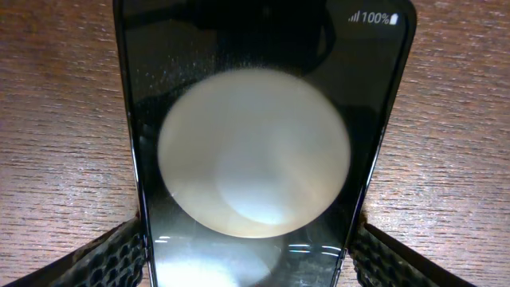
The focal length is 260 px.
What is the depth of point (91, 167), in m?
0.09
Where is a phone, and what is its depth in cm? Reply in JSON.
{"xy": [333, 43], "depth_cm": 6.4}
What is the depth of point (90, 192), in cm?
9.2
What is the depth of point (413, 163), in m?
0.09
